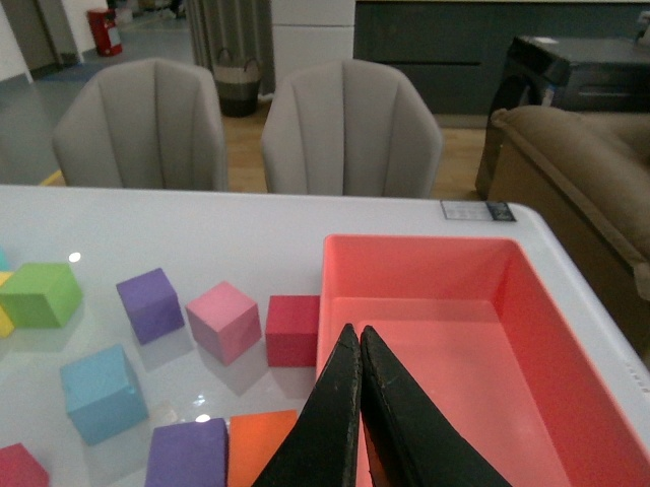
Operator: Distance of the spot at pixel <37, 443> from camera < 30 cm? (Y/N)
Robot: N
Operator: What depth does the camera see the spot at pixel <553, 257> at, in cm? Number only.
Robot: 65.9
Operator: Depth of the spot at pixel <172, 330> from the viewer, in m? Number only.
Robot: 0.511
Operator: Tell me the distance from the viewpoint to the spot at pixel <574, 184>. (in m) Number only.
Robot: 1.077
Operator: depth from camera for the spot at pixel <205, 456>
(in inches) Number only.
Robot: 12.7
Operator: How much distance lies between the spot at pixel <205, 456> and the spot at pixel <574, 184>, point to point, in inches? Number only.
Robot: 44.3
